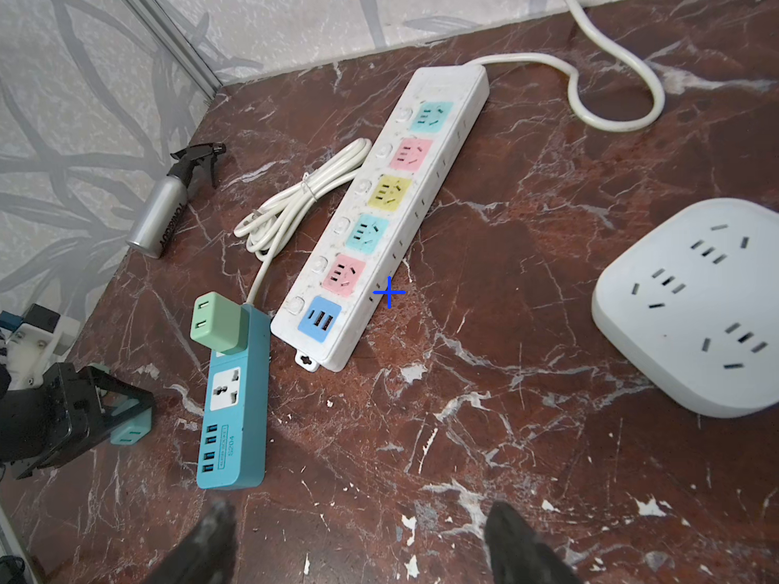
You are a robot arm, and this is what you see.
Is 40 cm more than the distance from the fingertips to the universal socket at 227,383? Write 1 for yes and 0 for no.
1
